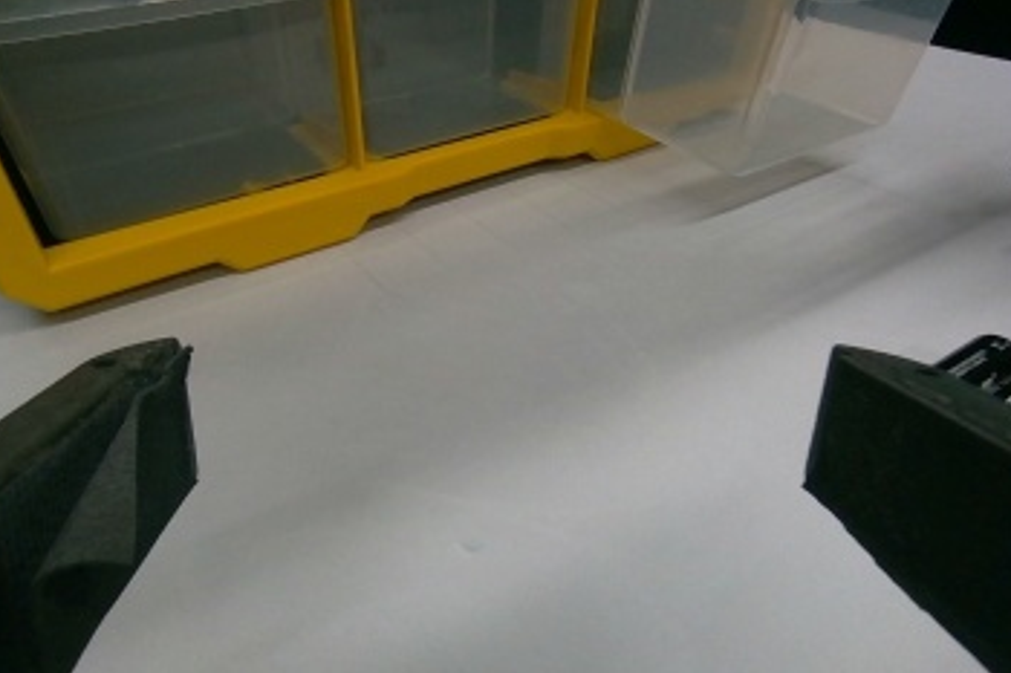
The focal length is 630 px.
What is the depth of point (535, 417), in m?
0.188
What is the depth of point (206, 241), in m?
0.232
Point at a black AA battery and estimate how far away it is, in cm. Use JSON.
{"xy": [986, 359], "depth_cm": 18.5}
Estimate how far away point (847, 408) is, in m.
0.078
